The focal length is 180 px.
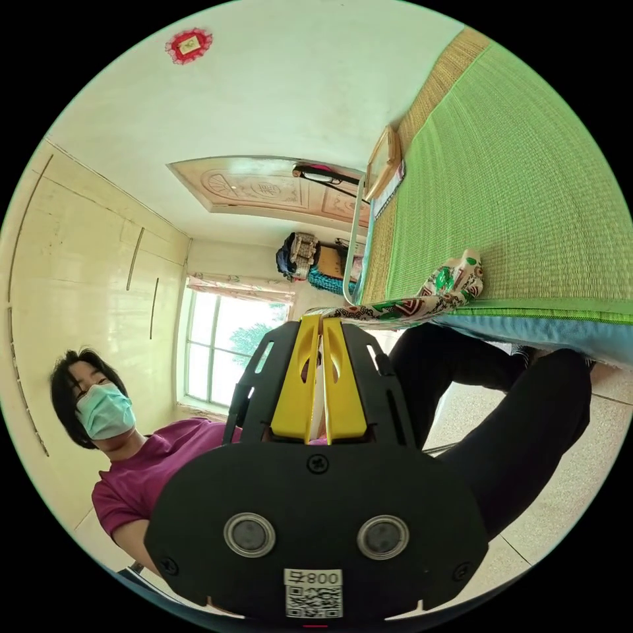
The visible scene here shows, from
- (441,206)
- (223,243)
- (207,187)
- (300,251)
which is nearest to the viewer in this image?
(441,206)

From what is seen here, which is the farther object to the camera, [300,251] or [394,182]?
[300,251]

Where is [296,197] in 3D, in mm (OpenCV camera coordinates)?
(-217, -1410, 1810)

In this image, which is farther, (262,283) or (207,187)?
(262,283)

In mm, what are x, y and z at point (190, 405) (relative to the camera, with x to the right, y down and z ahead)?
(-2923, 1957, 3481)

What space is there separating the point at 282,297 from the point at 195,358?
258.7 centimetres

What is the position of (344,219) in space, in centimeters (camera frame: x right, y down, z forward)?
(37.9, -133.3, 218.2)

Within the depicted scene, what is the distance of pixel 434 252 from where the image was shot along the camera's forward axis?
18.02 inches

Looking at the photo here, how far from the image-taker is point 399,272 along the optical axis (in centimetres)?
67.7

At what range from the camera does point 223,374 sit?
3.768 m

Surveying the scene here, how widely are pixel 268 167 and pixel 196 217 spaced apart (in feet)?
5.851

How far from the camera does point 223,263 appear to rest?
3262 mm

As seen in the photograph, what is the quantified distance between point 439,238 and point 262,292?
3.197 meters

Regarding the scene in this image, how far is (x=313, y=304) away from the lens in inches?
134.84

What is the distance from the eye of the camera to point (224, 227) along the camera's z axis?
2.629 m

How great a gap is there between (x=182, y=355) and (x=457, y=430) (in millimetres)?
4825

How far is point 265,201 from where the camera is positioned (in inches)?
76.92

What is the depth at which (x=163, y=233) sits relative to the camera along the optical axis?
91.23 inches

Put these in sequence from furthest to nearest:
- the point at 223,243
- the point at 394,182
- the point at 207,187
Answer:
the point at 223,243 > the point at 207,187 > the point at 394,182

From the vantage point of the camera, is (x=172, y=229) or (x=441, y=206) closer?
(x=441, y=206)

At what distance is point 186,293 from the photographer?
131.43 inches

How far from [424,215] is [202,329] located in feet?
14.138

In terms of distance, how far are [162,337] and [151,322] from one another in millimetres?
510
